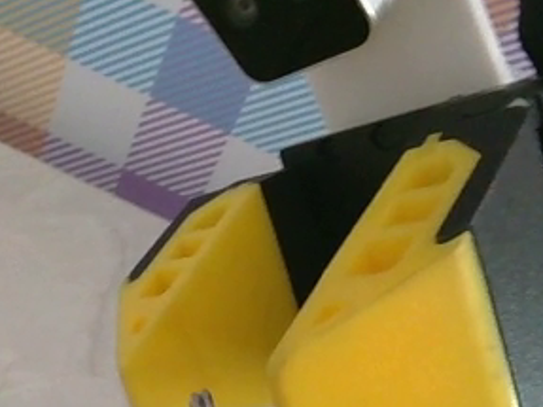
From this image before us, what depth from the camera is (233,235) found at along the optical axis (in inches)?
6.79

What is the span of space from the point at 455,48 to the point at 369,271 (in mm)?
77

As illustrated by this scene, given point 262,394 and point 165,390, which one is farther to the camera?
point 262,394

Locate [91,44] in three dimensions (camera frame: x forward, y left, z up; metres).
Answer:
(0.712, 0.172, 0.151)

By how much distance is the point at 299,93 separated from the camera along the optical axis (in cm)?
70.2

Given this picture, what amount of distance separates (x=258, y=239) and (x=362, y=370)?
0.068 metres

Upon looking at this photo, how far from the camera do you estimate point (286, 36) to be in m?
0.185

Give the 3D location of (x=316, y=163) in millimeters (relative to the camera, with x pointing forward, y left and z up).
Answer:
(192, -11, 10)

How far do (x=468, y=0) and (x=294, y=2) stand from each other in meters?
0.040

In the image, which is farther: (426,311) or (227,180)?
(227,180)

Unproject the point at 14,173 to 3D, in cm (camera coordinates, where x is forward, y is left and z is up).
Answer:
(67.3, 23.7, 2.8)

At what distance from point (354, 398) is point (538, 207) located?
4.9cm

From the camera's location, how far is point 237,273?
0.170m

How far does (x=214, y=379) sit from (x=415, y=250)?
0.194ft

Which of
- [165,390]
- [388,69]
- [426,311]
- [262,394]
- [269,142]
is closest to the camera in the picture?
[426,311]

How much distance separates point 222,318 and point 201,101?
0.575m

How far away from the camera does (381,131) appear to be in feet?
0.591

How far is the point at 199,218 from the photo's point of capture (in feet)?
0.601

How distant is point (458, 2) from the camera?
178 millimetres

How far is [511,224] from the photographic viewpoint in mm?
127

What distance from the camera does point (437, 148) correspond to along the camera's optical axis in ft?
0.495

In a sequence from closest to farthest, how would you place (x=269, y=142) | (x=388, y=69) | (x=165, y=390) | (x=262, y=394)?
(x=165, y=390)
(x=262, y=394)
(x=388, y=69)
(x=269, y=142)
